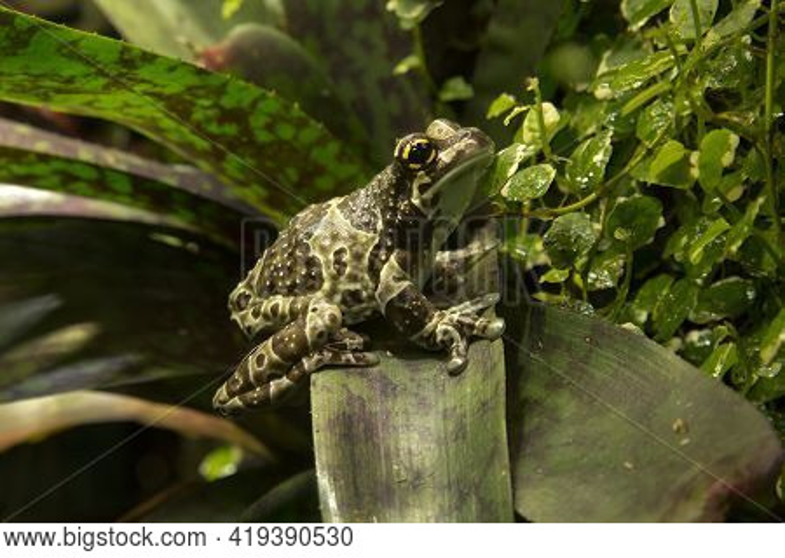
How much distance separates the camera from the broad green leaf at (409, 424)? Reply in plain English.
Roughly 0.302 m.
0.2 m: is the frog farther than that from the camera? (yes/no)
Yes.
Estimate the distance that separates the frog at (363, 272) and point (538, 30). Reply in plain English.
0.080 m or so.
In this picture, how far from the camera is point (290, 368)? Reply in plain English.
Roughly 0.334 m.
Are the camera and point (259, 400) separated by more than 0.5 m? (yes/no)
No.
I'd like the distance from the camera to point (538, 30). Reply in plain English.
Its depth is about 0.377 m.
